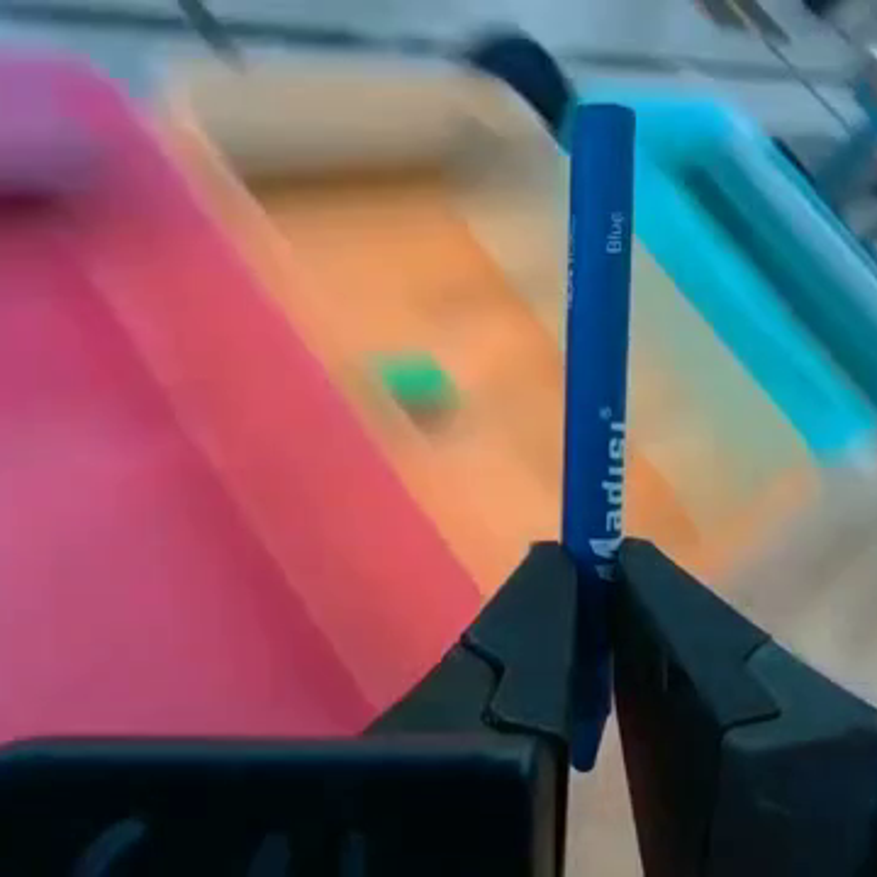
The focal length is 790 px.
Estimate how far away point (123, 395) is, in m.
0.267
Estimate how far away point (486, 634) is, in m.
0.077
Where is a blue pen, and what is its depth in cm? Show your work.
Position in the image: (602, 120)
Edge pixels: (585, 768), (604, 106)
Size in the image = sqrt((604 - 585)**2 + (768 - 106)**2) = 662 px
Actual size ~ 8.0 cm
Distance = focal length * actual size / size in the image = 790 * 8.0 / 662 = 9.5 cm
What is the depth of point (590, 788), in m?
0.278
